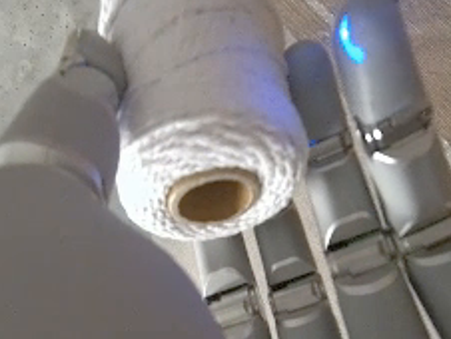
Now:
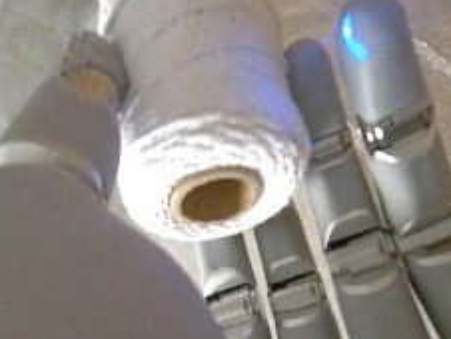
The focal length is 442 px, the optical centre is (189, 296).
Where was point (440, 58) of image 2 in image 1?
out of view
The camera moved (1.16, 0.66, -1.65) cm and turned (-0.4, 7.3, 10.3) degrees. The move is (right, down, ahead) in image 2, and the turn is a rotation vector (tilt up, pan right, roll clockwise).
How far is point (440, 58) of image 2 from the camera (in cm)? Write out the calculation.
Match in image 1: out of view, so can't triangulate
Depth by eye ≈ 48.8 cm
